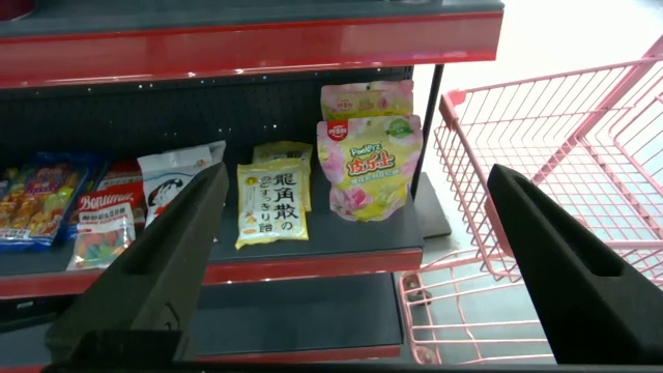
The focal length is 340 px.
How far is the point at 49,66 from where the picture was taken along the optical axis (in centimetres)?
27.8

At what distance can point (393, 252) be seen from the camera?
0.609 m

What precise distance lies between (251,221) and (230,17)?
1.323ft

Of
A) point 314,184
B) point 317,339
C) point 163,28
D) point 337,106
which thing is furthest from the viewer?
point 317,339

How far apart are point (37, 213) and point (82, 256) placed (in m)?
0.138

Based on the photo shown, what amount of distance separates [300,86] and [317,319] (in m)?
0.620

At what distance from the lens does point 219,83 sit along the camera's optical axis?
67.6 cm

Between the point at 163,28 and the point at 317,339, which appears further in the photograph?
the point at 317,339

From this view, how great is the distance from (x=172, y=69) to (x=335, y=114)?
345mm

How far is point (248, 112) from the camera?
2.356ft

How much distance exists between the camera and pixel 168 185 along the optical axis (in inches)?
25.78

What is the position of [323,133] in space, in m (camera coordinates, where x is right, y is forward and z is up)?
(-0.005, 0.547, 0.086)

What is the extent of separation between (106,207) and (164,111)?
0.224 meters

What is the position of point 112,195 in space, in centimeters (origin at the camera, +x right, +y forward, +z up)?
(-41.0, 64.7, -1.6)

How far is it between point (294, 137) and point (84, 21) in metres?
0.493

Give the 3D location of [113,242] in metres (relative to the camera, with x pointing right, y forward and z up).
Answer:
(-0.385, 0.611, -0.102)

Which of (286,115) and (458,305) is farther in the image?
(458,305)

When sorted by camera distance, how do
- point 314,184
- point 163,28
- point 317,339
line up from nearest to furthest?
1. point 163,28
2. point 314,184
3. point 317,339

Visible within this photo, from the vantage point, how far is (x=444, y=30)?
283mm

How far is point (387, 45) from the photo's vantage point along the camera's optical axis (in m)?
0.285

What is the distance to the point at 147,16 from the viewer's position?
287 mm

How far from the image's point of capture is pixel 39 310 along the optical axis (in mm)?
927
